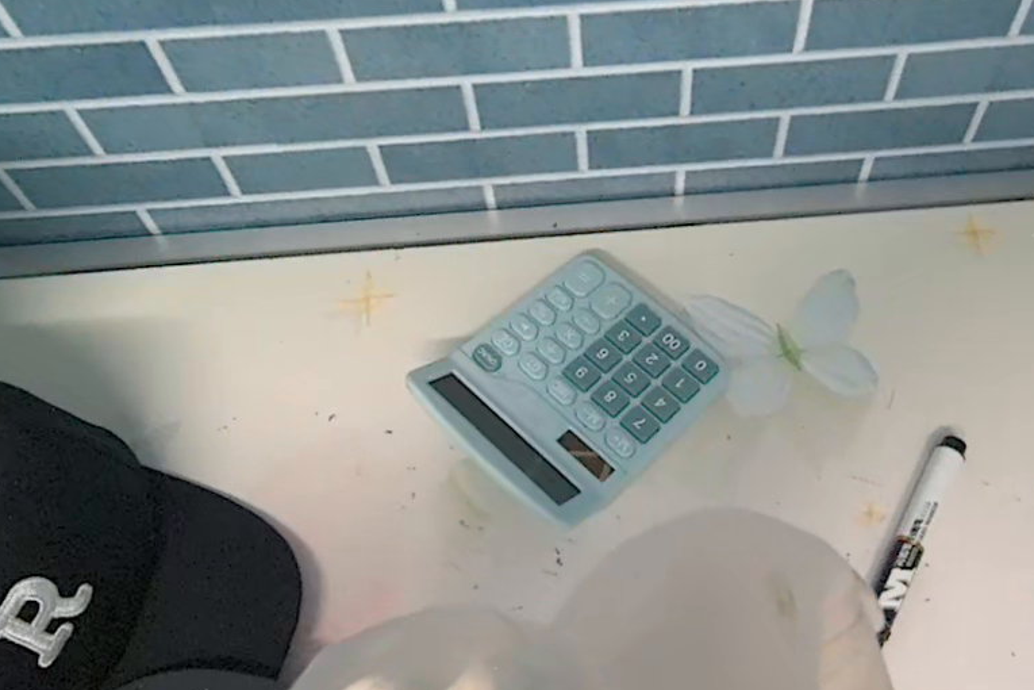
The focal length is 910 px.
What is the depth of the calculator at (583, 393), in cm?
52.0
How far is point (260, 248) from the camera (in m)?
0.59
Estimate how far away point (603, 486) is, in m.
0.48
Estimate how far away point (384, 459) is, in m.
0.51
